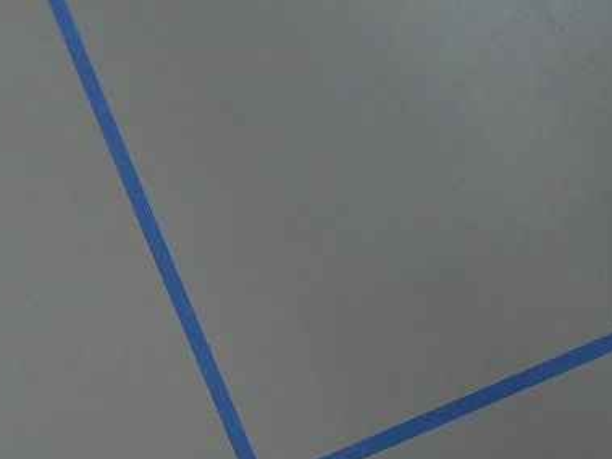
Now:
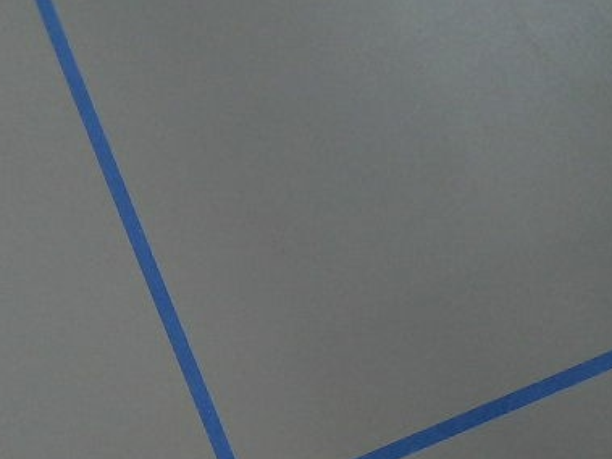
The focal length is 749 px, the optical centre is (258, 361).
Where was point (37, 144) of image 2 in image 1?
[43, 120]
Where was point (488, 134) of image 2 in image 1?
[503, 106]
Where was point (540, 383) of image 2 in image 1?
[558, 359]
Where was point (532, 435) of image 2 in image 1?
[551, 412]
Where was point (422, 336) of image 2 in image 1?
[438, 312]
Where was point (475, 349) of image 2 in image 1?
[492, 325]
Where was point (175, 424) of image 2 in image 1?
[186, 403]
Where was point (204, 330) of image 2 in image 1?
[215, 307]
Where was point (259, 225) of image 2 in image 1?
[270, 200]
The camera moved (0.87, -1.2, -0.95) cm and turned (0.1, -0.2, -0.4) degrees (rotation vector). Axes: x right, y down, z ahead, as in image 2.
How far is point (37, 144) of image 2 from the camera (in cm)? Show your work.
Match in image 1: (43, 120)
Lens distortion: small
With the camera's turn undone = (43, 120) rotated by (-0.1, 0.2, 0.4) degrees = (48, 120)
Disparity in y = 120 - 144 = -24 px
Pixels from centre = 120 - 361 = -241 px
Depth = (focal length × move down - pixels from centre × move ahead) / disparity = (749 × (-1.2) - (-241) × (-0.95)) / (-24) = (-898.8 - 228.95) / (-24) = -1127.75 / (-24) = 47.0 cm
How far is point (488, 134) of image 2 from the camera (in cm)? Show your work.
Match in image 1: (503, 106)
Lens distortion: small
With the camera's turn undone = (503, 106) rotated by (-0.1, 0.2, 0.4) degrees = (508, 109)
Disparity in y = 109 - 134 = -25 px
Pixels from centre = 109 - 361 = -252 px
Depth = (focal length × move down - pixels from centre × move ahead) / disparity = (749 × (-1.2) - (-252) × (-0.95)) / (-25) = (-898.8 - 239.4) / (-25) = -1138.2 / (-25) = 45.5 cm
